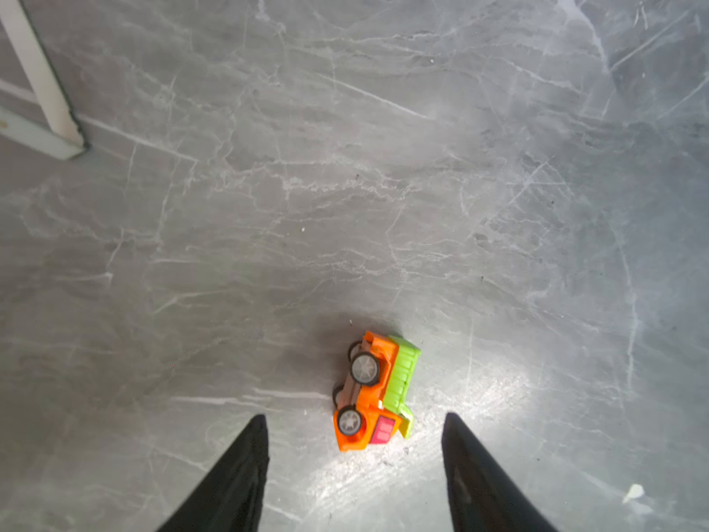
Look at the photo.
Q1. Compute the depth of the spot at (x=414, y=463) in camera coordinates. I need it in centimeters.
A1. 15.8

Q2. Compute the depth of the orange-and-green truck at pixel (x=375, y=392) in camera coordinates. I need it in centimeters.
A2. 13.1

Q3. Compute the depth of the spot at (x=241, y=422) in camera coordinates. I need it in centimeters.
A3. 15.4

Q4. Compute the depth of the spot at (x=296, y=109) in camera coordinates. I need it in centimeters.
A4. 16.1

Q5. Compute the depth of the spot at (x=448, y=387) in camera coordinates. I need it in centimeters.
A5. 16.1

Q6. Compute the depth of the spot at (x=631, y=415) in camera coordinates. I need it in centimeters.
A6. 16.7

